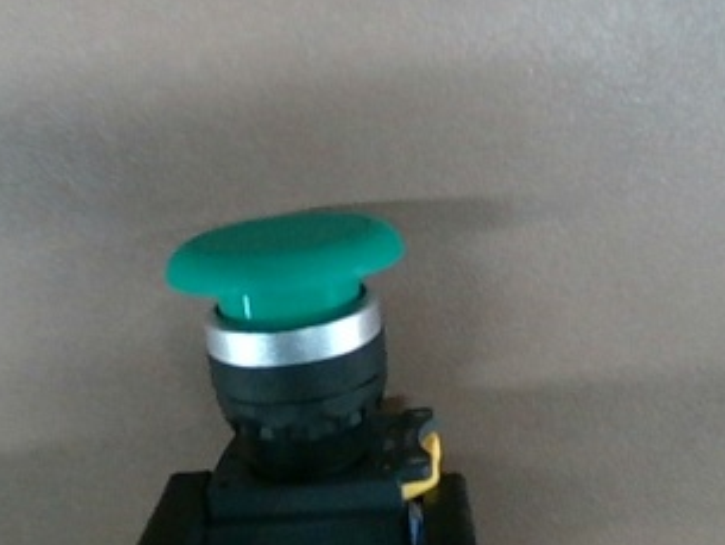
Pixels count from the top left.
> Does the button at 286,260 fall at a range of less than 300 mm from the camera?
Yep
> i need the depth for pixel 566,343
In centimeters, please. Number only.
17
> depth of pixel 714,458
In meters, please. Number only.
0.18
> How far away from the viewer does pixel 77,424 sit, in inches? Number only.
7
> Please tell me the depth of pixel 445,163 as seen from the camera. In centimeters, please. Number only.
17
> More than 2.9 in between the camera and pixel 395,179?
Yep
